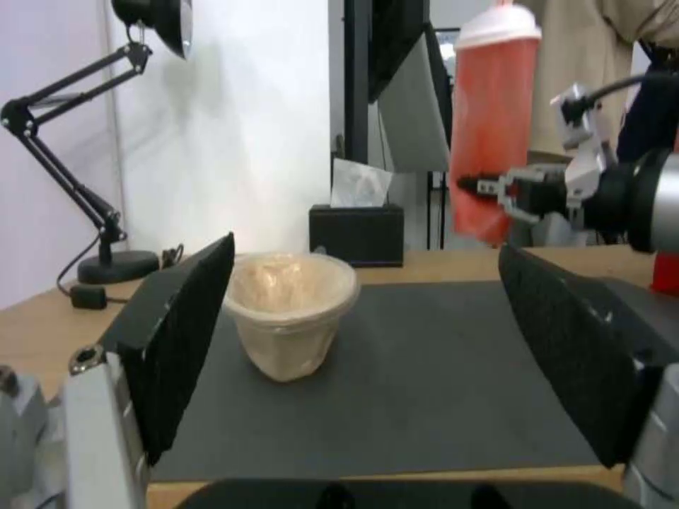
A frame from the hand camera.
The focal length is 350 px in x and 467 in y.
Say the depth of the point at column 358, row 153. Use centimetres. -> 98.5 cm
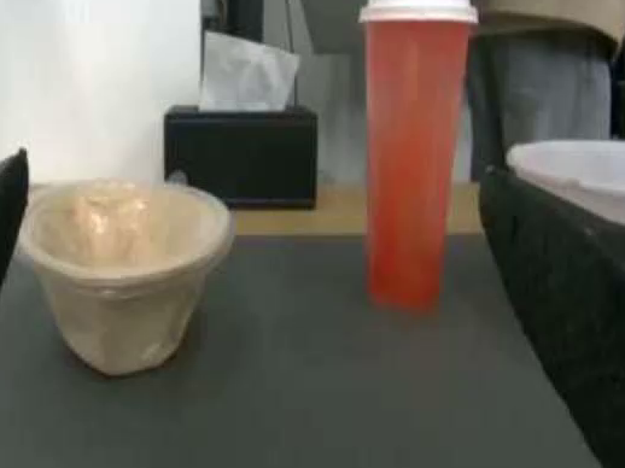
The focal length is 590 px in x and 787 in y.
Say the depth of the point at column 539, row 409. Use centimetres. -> 37.8 cm
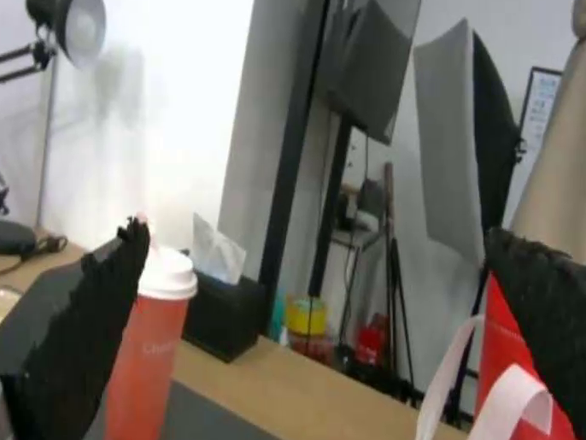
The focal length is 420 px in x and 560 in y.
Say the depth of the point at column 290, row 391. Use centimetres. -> 73.3 cm
